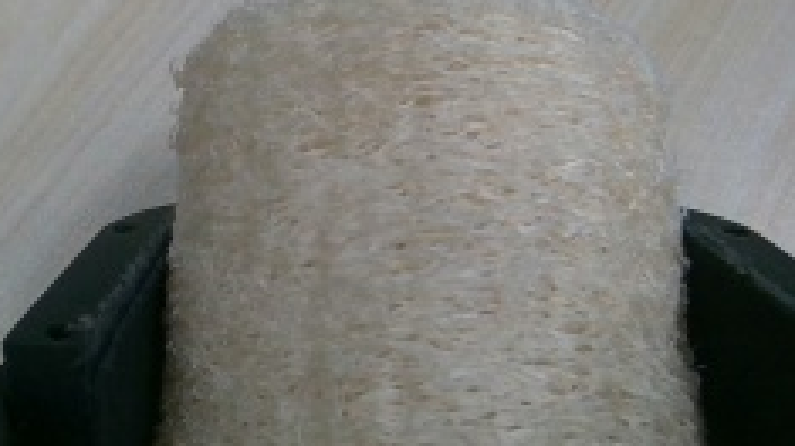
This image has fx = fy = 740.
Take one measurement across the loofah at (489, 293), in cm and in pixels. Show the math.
Real size ~ 4.7 cm
Edge pixels: (170, 293), (678, 293)
Size in the image = 678 - 170 = 508 px
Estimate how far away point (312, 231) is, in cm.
5.9
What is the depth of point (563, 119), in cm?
6.2
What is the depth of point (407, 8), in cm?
6.3
